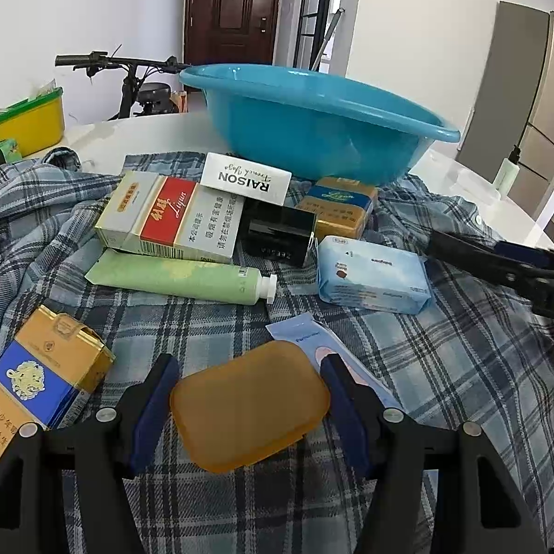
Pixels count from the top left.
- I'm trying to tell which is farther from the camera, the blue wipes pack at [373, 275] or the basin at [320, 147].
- The basin
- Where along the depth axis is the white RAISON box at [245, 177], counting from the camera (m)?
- 0.172 metres
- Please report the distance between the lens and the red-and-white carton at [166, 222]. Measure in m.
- 0.169 metres
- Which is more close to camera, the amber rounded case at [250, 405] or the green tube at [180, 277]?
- The amber rounded case
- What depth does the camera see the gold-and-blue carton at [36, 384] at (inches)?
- 4.0 inches
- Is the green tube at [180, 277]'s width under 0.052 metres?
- Yes
